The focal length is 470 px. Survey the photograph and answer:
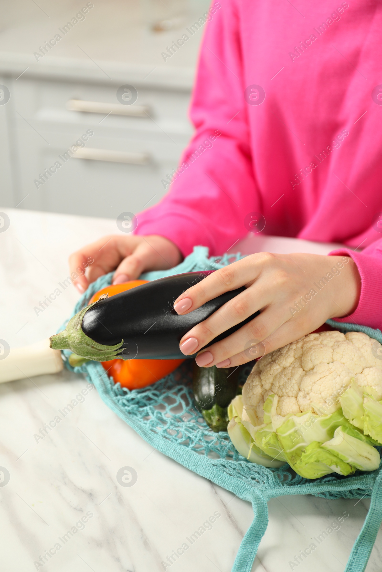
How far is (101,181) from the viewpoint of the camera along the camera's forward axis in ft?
5.93

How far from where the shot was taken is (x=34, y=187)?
1.87m

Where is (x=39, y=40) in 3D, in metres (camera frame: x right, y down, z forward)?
(-0.56, -0.92, 1.73)

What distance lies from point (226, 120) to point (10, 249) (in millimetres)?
507

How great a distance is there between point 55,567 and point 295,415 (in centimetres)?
28

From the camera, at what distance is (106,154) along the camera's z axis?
174 cm

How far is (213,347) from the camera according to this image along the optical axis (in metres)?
0.53

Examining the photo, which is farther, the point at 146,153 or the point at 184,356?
the point at 146,153

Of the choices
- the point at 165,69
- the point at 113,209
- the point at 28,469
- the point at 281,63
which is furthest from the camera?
the point at 113,209

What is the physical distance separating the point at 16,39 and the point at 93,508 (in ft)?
5.80

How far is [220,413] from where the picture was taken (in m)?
0.58

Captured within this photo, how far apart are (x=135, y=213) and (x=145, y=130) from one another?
13.1 inches

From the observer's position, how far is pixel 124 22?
192 cm

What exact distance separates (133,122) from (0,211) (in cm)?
83

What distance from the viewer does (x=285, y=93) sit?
2.70 feet

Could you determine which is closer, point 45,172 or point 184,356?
point 184,356

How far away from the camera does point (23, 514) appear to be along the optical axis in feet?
1.58

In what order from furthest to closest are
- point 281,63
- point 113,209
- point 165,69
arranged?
point 113,209, point 165,69, point 281,63

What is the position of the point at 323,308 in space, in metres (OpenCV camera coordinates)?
(0.16, 0.03, 0.57)

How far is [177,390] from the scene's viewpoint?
63 centimetres

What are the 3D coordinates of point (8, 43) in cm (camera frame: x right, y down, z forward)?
(-66, -87, 168)

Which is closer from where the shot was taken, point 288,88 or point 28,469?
point 28,469

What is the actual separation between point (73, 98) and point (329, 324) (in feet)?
4.59
